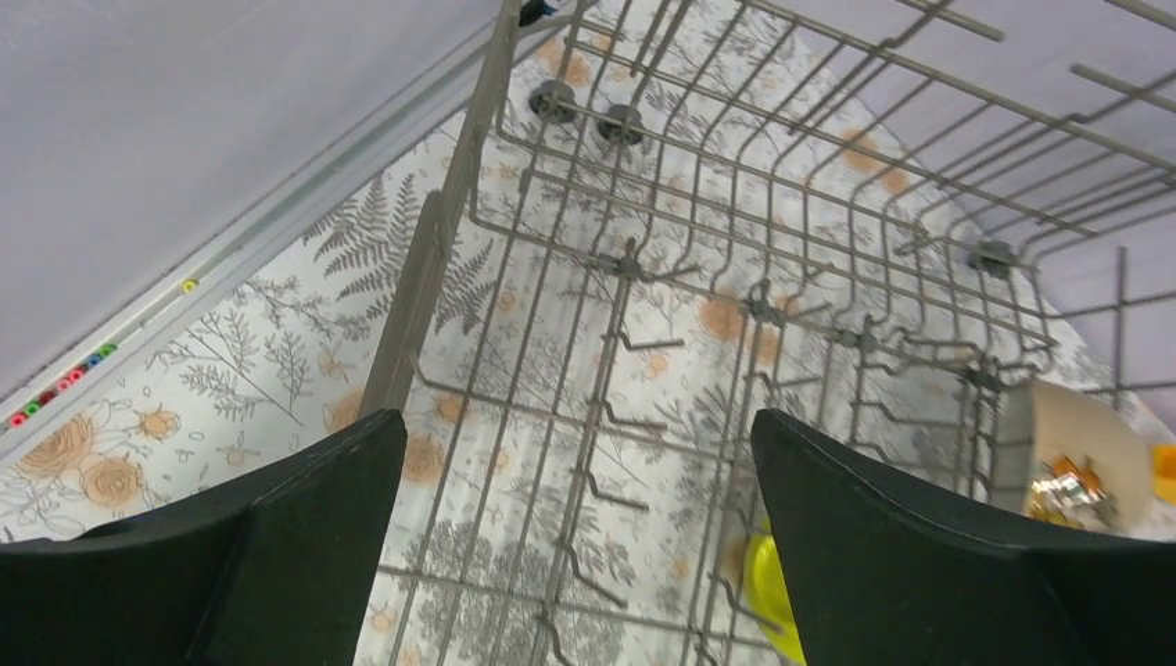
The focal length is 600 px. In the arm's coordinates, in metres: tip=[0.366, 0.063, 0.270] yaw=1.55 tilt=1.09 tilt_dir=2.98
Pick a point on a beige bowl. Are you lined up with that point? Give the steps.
Beige bowl: at (1060, 423)
Going straight down, the gripper lands at: (489, 442)
Gap right in the image ≈ 0.323 m
Gap up in the image ≈ 0.009 m
Image right, in the arm's axes = (cos(yaw), sin(yaw)) = (cos(1.55), sin(1.55)) = (0.021, 1.000)
Image up, in the arm's axes = (-sin(yaw), cos(yaw)) = (-1.000, 0.021)
Move = gap right * image right + gap up * image up = 0.323 * (0.021, 1.000) + 0.009 * (-1.000, 0.021) = (-0.002, 0.323) m
New position = tip + move = (0.366, 0.063) + (-0.002, 0.323) = (0.364, 0.386) m
Distance to move = sqrt((-0.002)^2 + 0.323^2) = 0.323 m
Lined up (within 0.02 m)? 0.323 >= 0.02, so no
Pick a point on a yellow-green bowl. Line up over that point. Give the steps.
Yellow-green bowl: at (766, 590)
Going straight down, the gripper lands at: (489, 442)
Gap right in the image ≈ 0.179 m
Gap up in the image ≈ -0.095 m
Image right, in the arm's axes = (cos(yaw), sin(yaw)) = (cos(1.55), sin(1.55)) = (0.021, 1.000)
Image up, in the arm's axes = (-sin(yaw), cos(yaw)) = (-1.000, 0.021)
Move = gap right * image right + gap up * image up = 0.179 * (0.021, 1.000) + (-0.095) * (-1.000, 0.021) = (0.099, 0.177) m
New position = tip + move = (0.366, 0.063) + (0.099, 0.177) = (0.465, 0.240) m
Distance to move = sqrt(0.099^2 + 0.177^2) = 0.203 m
Lined up before moving (within 0.02 m)? 0.203 >= 0.02, so no
